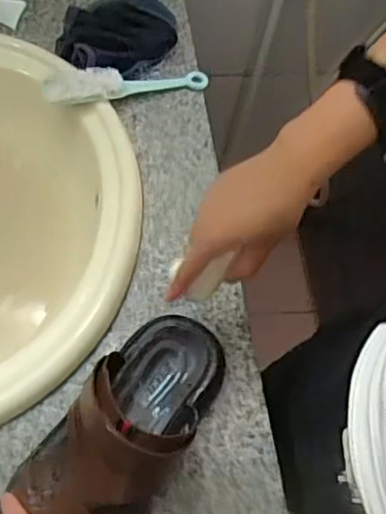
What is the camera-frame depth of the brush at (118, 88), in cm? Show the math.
Edges: (43, 90), (204, 73)
True size parallel to the image plane ~ 19.9 cm
Size in the image = sqrt((204 - 43)**2 + (90 - 73)**2) = 162 px
Focal length ~ 610 px
Distance from the camera = focal length * true size / size in the image = 610 * 19.9 / 162 = 74.9 cm
